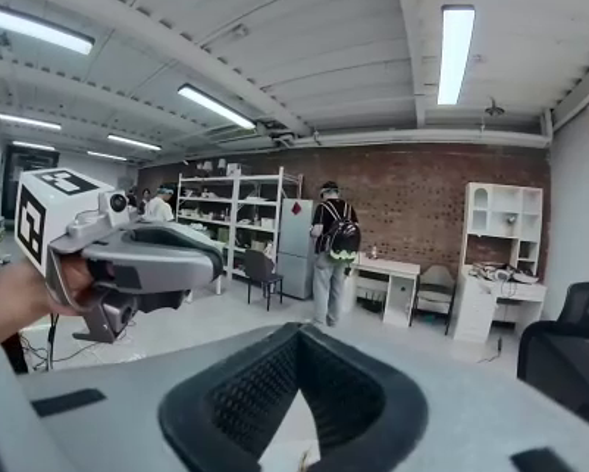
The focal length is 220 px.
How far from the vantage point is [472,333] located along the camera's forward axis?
6.859ft

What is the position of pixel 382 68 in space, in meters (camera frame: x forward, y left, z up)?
(1.824, -0.919, 1.724)

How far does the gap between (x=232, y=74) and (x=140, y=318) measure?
296.9 centimetres

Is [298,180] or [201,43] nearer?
[201,43]

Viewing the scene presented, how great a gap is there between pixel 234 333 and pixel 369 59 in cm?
315.1

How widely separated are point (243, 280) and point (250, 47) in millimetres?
3533

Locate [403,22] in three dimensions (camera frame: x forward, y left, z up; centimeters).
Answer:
(116.8, -86.0, 165.8)

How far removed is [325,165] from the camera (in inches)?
142.13

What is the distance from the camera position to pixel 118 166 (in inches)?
190.58

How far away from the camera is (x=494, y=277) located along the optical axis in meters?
1.959

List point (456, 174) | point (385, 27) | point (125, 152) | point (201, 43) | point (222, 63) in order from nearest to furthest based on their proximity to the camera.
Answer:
point (385, 27) < point (201, 43) < point (222, 63) < point (456, 174) < point (125, 152)

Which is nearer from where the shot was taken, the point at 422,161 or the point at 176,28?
the point at 176,28

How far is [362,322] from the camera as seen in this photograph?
2706 mm

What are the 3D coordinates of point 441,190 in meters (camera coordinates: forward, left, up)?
(2.714, -2.066, 0.607)

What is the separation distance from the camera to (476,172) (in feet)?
7.971

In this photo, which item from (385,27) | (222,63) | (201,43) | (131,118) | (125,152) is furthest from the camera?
(125,152)

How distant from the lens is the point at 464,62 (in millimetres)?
1068

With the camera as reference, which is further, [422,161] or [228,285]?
[228,285]

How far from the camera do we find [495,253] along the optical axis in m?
2.344

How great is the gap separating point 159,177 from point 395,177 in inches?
224.59

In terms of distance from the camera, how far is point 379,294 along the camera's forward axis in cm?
315.5

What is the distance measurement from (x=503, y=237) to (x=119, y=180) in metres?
7.999

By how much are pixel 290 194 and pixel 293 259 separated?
1250mm
